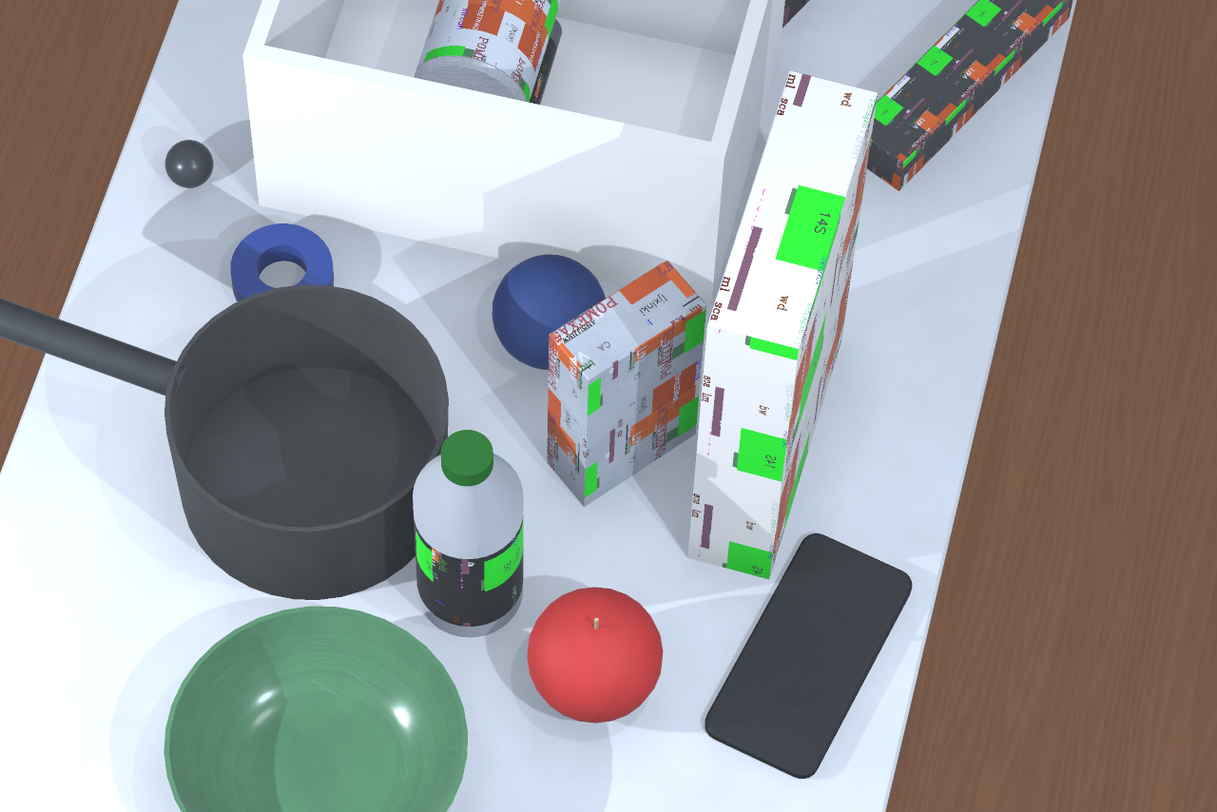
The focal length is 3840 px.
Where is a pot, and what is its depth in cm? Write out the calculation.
Pixel: (286, 431)
Edge pixels: (221, 311), (233, 578)
Size in the image = √((233 − 221)² + (578 − 311)²) = 267 px
Physical size ≈ 16.2 cm
Depth = focal length × physical size / size in the image = 3840 × 16.2 / 267 = 233.0 cm
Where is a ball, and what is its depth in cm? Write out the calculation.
Pixel: (541, 304)
Edge pixels: (505, 348), (575, 260)
Size in the image = √((575 − 505)² + (348 − 260)²) = 112 px
Physical size ≈ 7.0 cm
Depth = focal length × physical size / size in the image = 3840 × 7.0 / 112 = 240.0 cm
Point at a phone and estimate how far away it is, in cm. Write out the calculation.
Pixel: (808, 656)
Edge pixels: (755, 626), (862, 683)
Size in the image = √((862 − 755)² + (683 − 626)²) = 121 px
Physical size ≈ 7.3 cm
Depth = focal length × physical size / size in the image = 3840 × 7.3 / 121 = 231.7 cm
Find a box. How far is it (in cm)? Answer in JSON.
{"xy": [779, 322], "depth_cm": 211.9}
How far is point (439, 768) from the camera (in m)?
2.265
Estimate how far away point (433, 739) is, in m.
2.278
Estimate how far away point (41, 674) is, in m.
2.315
